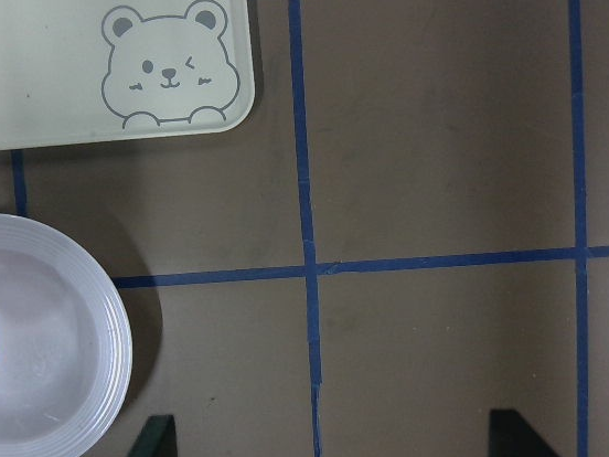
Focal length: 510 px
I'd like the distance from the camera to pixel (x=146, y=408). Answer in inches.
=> 17.9
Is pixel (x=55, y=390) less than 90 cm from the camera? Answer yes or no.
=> Yes
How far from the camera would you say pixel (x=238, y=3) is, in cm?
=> 43.1
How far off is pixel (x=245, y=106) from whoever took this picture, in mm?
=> 436
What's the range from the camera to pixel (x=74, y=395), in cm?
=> 43.6
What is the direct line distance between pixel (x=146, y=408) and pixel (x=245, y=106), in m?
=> 0.281
